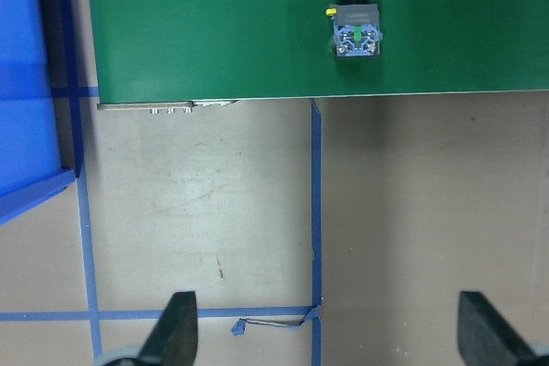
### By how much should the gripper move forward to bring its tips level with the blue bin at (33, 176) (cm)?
about 22.1 cm

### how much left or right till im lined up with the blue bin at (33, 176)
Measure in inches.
left 9.8 in

